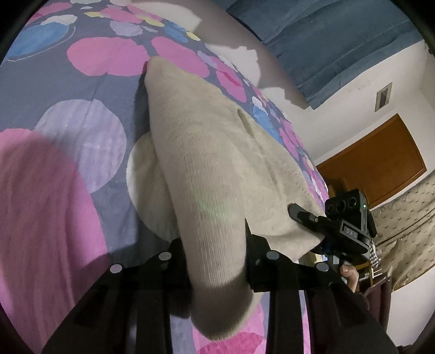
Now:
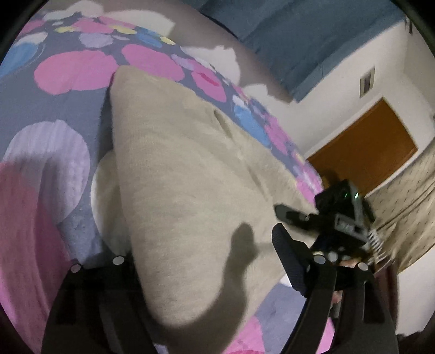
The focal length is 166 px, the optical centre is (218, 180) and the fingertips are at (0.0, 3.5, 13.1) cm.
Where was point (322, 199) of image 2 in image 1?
[331, 205]
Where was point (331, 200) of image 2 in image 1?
[340, 206]
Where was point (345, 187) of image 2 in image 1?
[354, 196]
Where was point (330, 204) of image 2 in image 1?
[339, 210]
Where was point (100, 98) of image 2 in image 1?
[134, 85]
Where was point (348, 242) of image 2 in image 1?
[351, 248]
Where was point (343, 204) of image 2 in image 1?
[350, 212]
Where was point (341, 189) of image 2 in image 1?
[349, 198]
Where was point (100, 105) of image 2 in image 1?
[134, 91]
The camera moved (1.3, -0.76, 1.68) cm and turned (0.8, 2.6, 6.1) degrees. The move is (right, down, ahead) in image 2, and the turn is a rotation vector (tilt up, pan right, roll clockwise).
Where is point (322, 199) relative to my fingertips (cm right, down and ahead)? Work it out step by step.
Same point in image 1: (331, 205)
Lens distortion: too large to triangulate
Depth ≈ 24.6 cm
Right of the camera ≈ 18.0 cm
Down from the camera ≈ 3.2 cm
Offset = (right, down, depth) - fingertips = (18.0, 3.2, 24.6) - (0.0, 3.5, 13.1) = (18.0, -0.3, 11.5) cm
If I closed now, would that point be between the fingertips? no
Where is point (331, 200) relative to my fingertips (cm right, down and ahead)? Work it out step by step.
Same point in image 1: (340, 206)
Lens distortion: too large to triangulate
Depth ≈ 22.3 cm
Right of the camera ≈ 18.4 cm
Down from the camera ≈ 3.2 cm
Offset = (right, down, depth) - fingertips = (18.4, 3.2, 22.3) - (0.0, 3.5, 13.1) = (18.4, -0.3, 9.2) cm
If I closed now, would that point be between the fingertips? no
